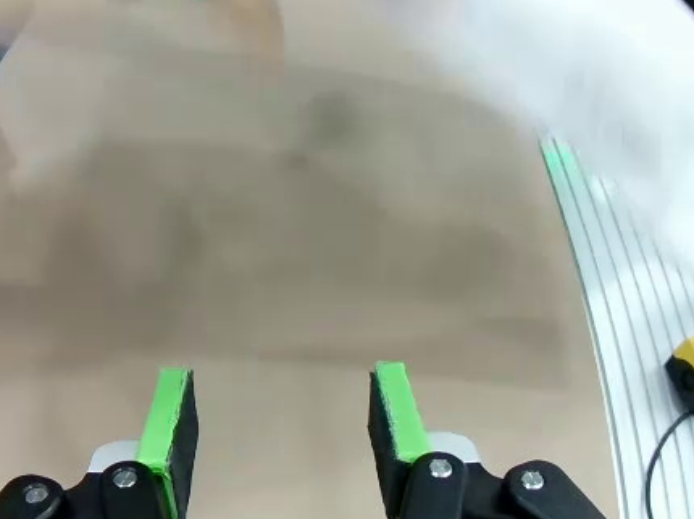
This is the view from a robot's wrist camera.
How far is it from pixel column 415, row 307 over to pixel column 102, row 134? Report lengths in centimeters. 32.5 cm
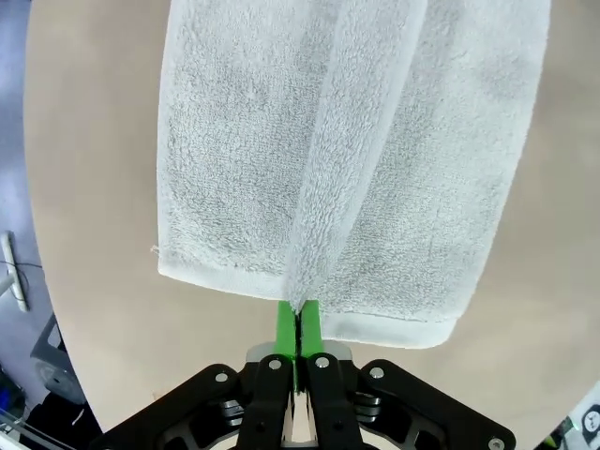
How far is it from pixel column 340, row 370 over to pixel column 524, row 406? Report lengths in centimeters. 32.8 cm
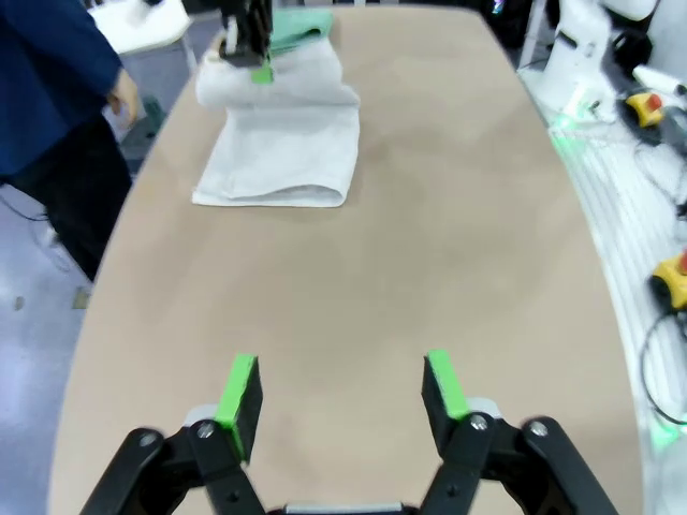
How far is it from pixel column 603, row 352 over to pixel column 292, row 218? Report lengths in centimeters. 37.1 cm
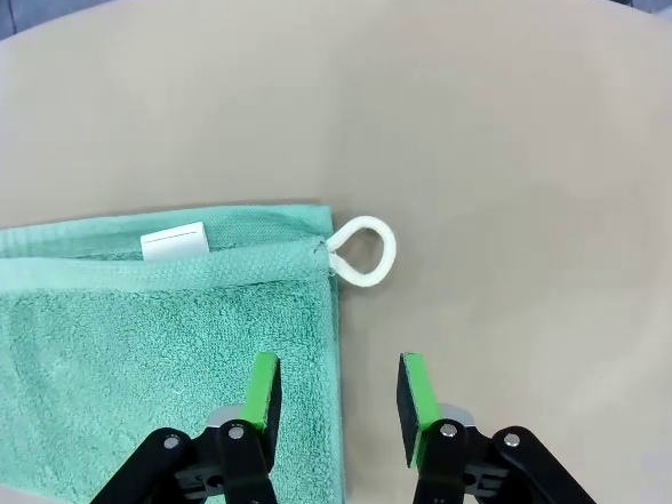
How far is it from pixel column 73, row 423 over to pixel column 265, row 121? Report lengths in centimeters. 20.1 cm
